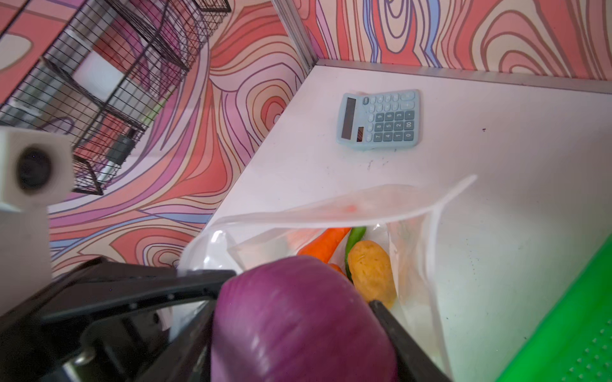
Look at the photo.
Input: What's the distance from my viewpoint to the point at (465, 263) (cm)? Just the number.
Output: 28.6
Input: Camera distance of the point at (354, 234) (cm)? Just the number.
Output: 35.0
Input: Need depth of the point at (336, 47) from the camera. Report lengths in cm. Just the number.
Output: 57.3
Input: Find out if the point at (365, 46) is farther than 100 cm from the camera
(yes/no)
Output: no
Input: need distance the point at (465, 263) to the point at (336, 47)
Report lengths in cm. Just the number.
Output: 54.7
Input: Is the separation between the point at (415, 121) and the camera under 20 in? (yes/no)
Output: yes
